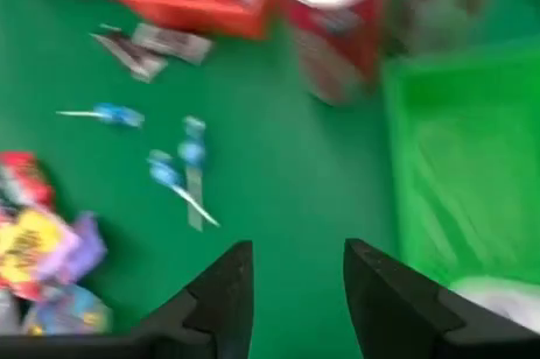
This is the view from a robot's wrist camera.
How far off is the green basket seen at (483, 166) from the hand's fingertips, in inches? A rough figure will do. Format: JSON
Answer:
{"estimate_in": 9}
